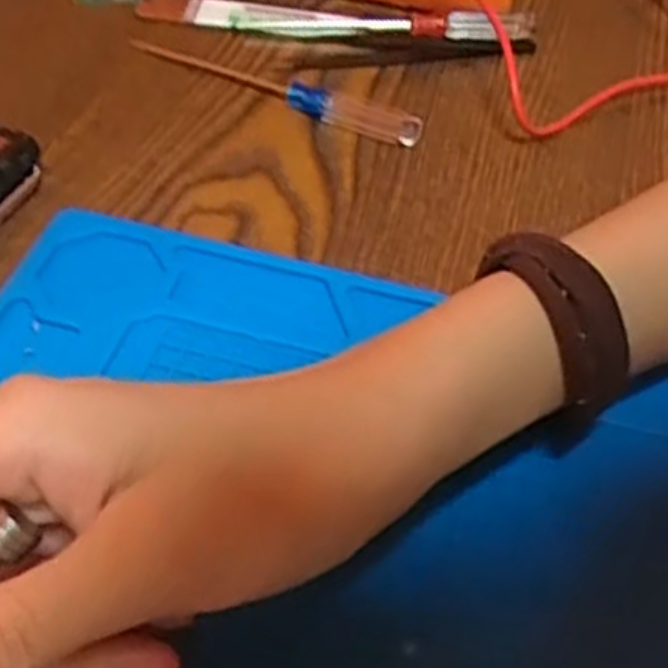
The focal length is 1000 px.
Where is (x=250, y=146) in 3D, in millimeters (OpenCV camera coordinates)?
(-30, -68, 361)

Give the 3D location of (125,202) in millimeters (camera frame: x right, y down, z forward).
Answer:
(-71, -44, 338)

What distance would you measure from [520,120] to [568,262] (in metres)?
0.136

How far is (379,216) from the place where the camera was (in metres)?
0.341

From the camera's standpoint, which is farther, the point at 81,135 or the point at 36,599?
the point at 81,135

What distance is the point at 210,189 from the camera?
13.57 inches

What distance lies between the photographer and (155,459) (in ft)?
0.651

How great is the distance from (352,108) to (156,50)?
0.294 ft

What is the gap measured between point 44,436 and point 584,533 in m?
0.143

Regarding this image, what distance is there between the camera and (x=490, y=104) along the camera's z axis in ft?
1.271

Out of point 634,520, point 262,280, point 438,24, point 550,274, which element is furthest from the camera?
point 438,24

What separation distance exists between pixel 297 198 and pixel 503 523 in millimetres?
139

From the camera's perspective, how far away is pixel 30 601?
7.35 inches

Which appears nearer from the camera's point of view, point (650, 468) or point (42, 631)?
point (42, 631)

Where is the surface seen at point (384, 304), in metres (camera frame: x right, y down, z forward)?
(0.016, -0.009, 0.310)

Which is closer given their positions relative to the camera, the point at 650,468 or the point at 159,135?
the point at 650,468

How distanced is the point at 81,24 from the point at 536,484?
267mm

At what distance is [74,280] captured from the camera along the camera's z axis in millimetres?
305

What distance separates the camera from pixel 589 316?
0.792 ft

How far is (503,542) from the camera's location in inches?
10.17

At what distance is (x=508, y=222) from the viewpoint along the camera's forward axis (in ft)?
1.141

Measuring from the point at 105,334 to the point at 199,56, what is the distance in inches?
6.36

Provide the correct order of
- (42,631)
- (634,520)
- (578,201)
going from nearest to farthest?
(42,631) → (634,520) → (578,201)
